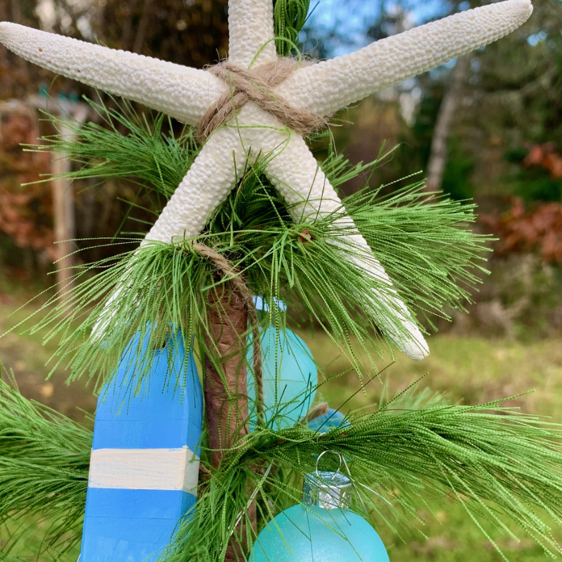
depth of the jute twine at pixel [249, 307]
~245 millimetres
So how far away from us is the ornament metal cap at pixel [327, 490] in this picture?
~224 millimetres
Measure the twine loop knot at pixel [258, 95] to the jute twine at pixel [249, 307], straight line.
~68 millimetres
Find the depth of the spot at [123, 306].
~212 millimetres
which one is more distant the turquoise ornament at pixel [281, 373] or the spot at [338, 443]
The turquoise ornament at pixel [281, 373]
Please report the distance between the lens and the twine loop knot.
~225 millimetres
How far away from the viewer does the spot at [332, 102] sit?
~232 millimetres
Range to the spot at [295, 191]?
~228 millimetres
